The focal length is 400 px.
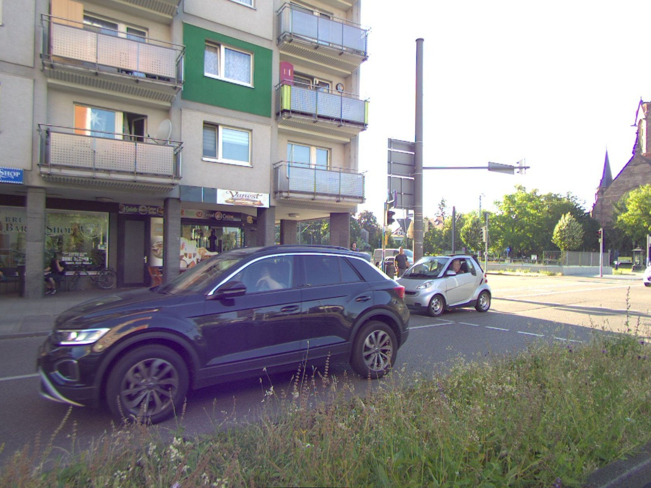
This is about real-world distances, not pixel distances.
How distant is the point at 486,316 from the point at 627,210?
8074cm

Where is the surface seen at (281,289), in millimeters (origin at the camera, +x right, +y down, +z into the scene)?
(-456, 448, 4088)

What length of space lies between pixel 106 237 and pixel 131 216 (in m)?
1.16

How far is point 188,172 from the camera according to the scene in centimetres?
1328

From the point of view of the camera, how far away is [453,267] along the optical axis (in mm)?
12076

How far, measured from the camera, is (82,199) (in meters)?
13.9

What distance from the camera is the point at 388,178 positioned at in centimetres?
1939

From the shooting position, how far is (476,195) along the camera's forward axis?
72641mm

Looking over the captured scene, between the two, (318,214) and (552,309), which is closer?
(552,309)

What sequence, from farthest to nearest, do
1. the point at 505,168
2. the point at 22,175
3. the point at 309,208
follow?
1. the point at 505,168
2. the point at 309,208
3. the point at 22,175

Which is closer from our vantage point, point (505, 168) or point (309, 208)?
point (309, 208)

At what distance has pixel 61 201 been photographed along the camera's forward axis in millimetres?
13619

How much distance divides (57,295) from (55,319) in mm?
3361

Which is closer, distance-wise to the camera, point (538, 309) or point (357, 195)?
point (538, 309)

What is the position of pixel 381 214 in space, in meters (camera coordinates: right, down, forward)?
(2.23, -1.11, 16.05)

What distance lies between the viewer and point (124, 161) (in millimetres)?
11381

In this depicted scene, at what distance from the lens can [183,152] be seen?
519 inches

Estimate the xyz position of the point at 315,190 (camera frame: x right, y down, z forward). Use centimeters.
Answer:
(-37, -196, 1515)

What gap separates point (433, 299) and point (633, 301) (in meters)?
7.72

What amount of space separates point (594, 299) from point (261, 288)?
1388cm

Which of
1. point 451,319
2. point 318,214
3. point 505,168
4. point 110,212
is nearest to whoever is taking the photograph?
point 451,319

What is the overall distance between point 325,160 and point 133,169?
26.8 feet

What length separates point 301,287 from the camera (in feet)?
14.4
